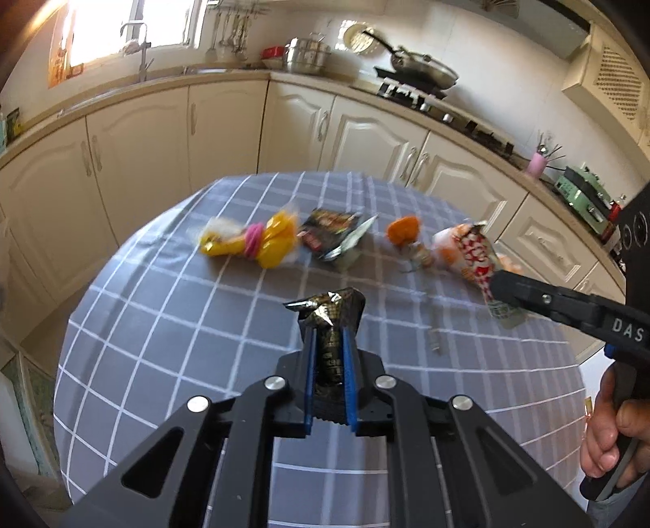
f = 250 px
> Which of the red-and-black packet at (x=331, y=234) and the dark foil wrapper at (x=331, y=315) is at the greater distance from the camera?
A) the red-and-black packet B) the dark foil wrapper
A)
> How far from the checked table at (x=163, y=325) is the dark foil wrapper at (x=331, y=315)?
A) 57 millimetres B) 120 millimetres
B)
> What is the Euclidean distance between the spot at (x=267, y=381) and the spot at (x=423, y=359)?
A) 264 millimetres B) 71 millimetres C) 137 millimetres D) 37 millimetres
C)
